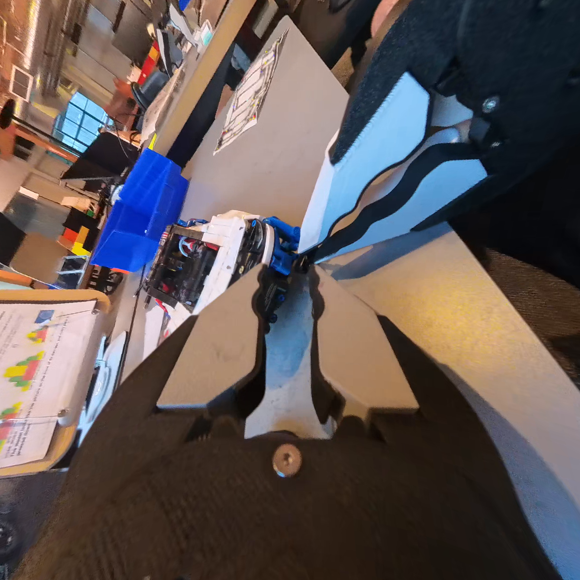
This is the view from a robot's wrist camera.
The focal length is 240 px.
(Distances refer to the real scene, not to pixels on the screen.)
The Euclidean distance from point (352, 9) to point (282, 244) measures 0.977 meters.
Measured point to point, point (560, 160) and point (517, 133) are 0.141 meters apart.
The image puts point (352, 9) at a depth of 0.719 meters.
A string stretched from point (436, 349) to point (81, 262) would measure 2.338 meters.
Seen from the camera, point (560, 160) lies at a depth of 0.182 meters.
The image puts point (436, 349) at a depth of 0.124 meters.
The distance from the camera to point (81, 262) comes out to 1.796 meters.
